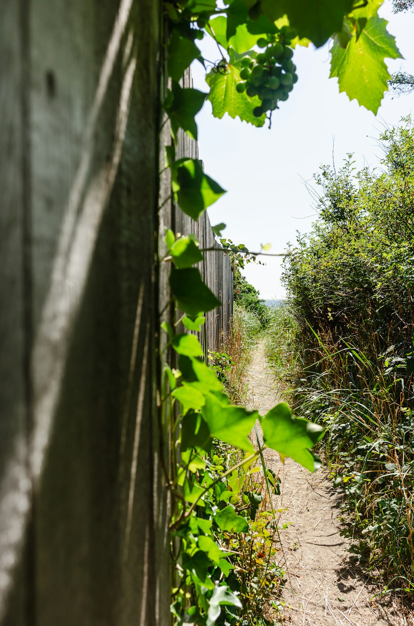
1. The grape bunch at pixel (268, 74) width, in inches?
~3.1 inches
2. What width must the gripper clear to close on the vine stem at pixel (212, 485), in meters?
~0.004 meters
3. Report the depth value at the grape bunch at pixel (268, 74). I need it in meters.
~0.622 meters
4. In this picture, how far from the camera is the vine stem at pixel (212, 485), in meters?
~0.557 meters
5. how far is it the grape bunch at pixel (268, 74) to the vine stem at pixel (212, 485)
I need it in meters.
~0.575 meters
